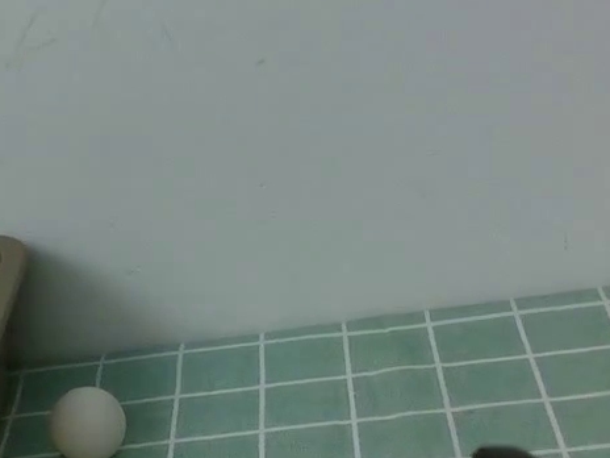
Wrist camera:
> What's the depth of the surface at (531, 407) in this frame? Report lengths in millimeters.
About 617 millimeters from the camera.
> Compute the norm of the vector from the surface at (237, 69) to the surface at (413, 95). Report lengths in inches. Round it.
Estimated: 4 inches.
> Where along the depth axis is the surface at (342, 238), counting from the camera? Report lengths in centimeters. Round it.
I'd estimate 69 centimeters.
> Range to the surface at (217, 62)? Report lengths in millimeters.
Somewhere near 637 millimeters.
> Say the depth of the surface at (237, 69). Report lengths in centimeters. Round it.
64 centimeters or so.
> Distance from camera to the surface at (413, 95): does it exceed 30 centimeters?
Yes
